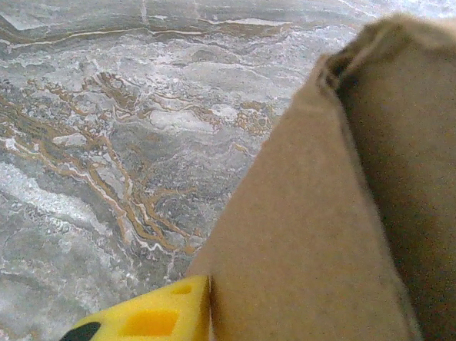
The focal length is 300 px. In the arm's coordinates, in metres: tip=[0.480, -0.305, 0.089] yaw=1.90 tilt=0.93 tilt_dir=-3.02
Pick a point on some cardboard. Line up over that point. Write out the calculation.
Cardboard: at (357, 181)
Spot straight below the gripper: (231, 291)
Offset right in the image ≈ 0.005 m
Offset up in the image ≈ 0.012 m
Image right, in the arm's axes = (cos(yaw), sin(yaw)) = (cos(1.90), sin(1.90)) = (-0.323, 0.946)
Image up, in the arm's axes = (-sin(yaw), cos(yaw)) = (-0.946, -0.323)
Move = offset right * image right + offset up * image up = 0.005 * (-0.323, 0.946) + 0.012 * (-0.946, -0.323) = (-0.013, 0.001) m
Goal = tip + move = (0.480, -0.305) + (-0.013, 0.001) = (0.467, -0.304) m
Length of the move = sqrt((-0.013)^2 + 0.001^2) = 0.013 m
Lined up before moving (within 0.02 m)? 0.013 < 0.02, so yes
